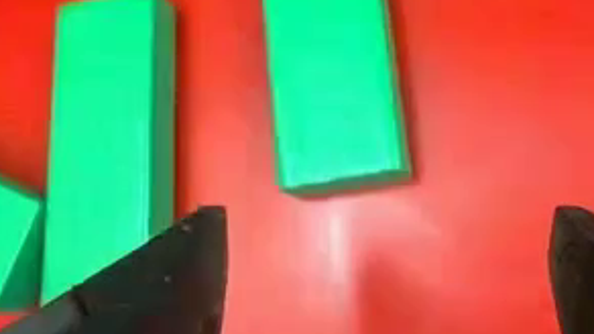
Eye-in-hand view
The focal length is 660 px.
More than 20cm between the camera and the spot at (x=78, y=326)?
1. Yes
2. No
Answer: 2. No
Camera distance of the spot at (x=590, y=108)?
1. 8.4cm
2. 15.2cm
Answer: 2. 15.2cm
Which is the far one, the spot at (x=119, y=318) or the spot at (x=505, y=33)?
1. the spot at (x=119, y=318)
2. the spot at (x=505, y=33)
Answer: 2. the spot at (x=505, y=33)
What's the depth of the spot at (x=527, y=312) in this frame?
1. 30.1cm
2. 14.9cm
Answer: 2. 14.9cm
Checking: how far is the spot at (x=503, y=143) from my camera right now?
1. 15.6cm
2. 7.5cm
3. 10.9cm
4. 5.2cm
Answer: 1. 15.6cm
